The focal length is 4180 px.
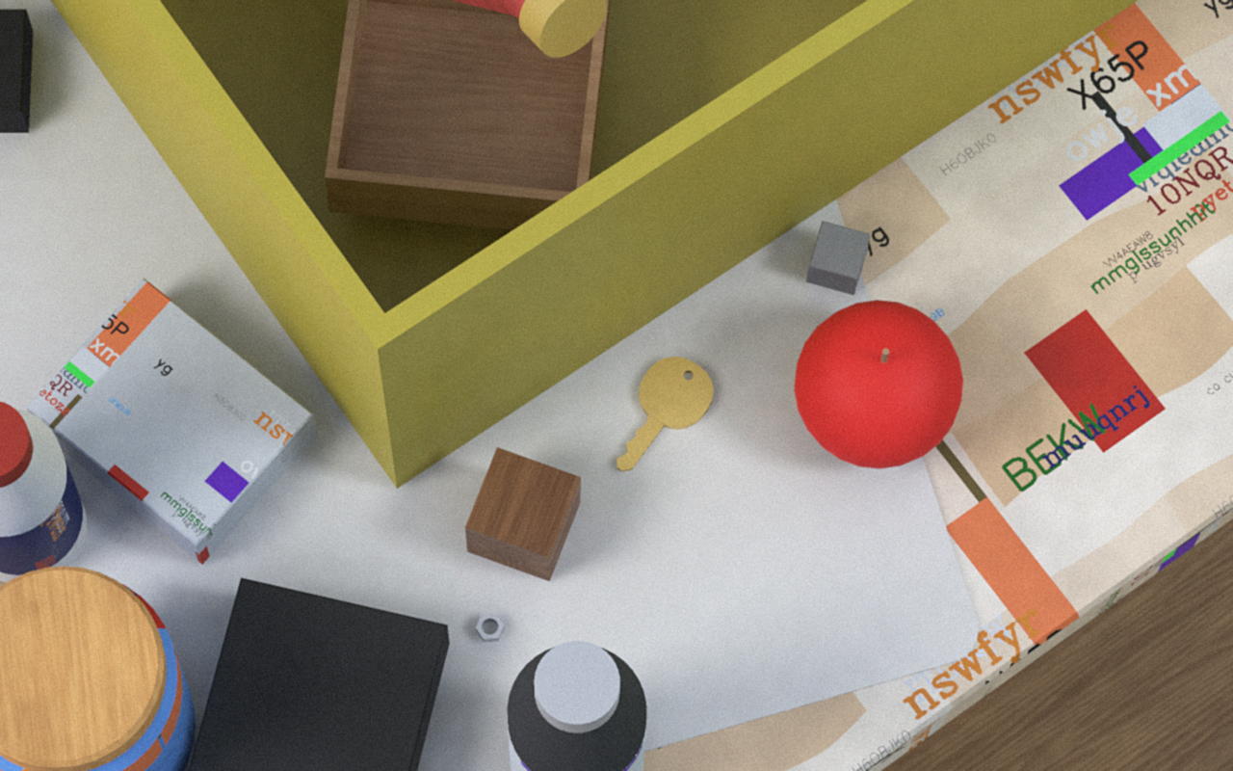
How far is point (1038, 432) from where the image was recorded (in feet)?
5.368

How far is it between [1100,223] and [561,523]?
25.6 cm

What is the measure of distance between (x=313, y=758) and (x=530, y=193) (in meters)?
0.230

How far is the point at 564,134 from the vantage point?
1.639m

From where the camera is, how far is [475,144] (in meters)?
1.637

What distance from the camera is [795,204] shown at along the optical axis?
1.634m

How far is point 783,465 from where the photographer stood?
64.15 inches

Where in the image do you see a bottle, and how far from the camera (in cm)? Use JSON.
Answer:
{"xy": [577, 712], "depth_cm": 145.6}

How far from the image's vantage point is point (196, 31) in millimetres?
1681

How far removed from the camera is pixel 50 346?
64.64 inches

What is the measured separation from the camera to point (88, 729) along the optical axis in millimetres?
1490

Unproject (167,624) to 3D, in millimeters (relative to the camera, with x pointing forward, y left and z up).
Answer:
(1607, 173, -92)

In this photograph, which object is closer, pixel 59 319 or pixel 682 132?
pixel 682 132

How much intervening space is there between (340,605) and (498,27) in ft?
0.799

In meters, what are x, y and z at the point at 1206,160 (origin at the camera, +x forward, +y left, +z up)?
(1.672, -0.236, 0.090)

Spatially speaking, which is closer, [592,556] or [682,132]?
[682,132]

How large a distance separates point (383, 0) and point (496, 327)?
18.8 centimetres

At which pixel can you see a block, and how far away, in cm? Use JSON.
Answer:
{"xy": [523, 514], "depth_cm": 158.7}

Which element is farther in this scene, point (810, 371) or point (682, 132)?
point (810, 371)
